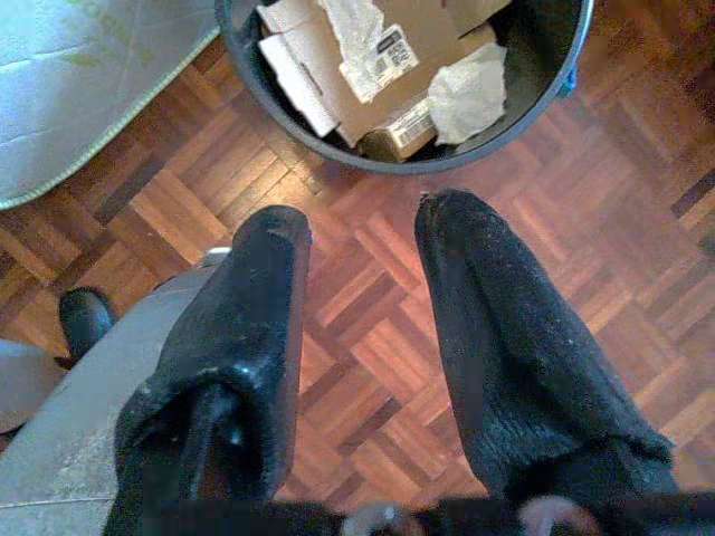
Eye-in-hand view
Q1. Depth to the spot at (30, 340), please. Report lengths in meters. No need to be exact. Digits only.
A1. 0.68

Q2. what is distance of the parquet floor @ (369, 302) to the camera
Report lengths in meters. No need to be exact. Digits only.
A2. 0.67

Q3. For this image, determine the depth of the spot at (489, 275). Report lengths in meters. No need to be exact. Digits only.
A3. 0.07

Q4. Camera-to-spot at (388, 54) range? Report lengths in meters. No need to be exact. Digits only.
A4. 0.47

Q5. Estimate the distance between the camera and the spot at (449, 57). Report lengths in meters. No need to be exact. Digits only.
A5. 0.46

